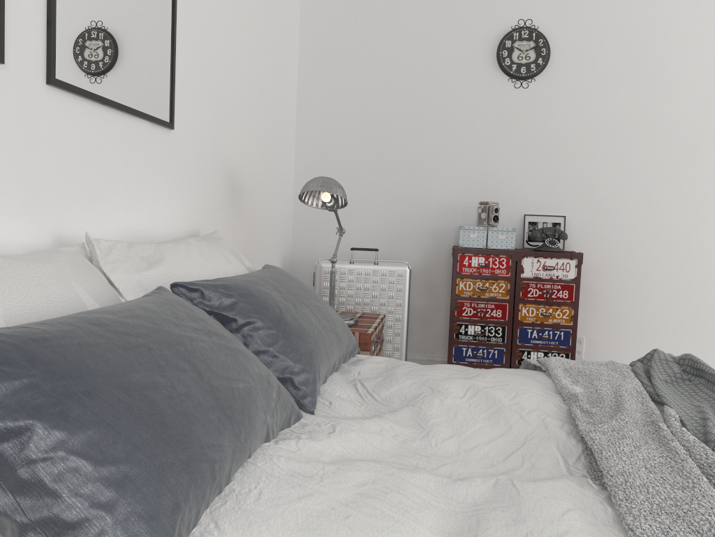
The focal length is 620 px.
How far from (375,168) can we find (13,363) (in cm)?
338

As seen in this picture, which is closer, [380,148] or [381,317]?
[381,317]

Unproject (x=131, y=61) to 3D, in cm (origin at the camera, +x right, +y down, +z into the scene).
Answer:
(-72, -66, 196)

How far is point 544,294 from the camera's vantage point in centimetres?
368

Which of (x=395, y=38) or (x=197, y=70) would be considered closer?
(x=197, y=70)

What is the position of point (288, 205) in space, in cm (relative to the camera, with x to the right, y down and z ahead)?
(-45, -41, 404)

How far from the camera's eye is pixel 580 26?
12.5 ft

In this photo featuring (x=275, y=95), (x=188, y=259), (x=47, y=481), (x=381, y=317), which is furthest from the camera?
(x=275, y=95)

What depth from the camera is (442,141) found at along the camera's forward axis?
3983mm

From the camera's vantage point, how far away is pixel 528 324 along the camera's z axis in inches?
146

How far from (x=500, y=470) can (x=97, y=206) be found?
133cm

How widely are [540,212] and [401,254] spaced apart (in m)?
0.92

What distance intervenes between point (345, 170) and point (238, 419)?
3.13 metres

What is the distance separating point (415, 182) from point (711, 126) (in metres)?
1.81

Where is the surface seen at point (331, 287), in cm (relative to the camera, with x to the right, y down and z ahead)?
(-13, 9, 306)

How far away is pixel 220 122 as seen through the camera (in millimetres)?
2772

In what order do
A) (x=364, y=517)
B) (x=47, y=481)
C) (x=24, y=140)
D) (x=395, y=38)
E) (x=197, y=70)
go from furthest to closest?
(x=395, y=38)
(x=197, y=70)
(x=24, y=140)
(x=364, y=517)
(x=47, y=481)

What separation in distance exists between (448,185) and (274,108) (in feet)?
3.95

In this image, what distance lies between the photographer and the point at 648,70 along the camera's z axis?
12.4 feet

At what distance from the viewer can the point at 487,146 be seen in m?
3.94

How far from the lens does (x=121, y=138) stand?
1.94 m

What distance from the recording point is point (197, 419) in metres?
0.97

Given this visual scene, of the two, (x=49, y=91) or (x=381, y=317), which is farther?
(x=381, y=317)
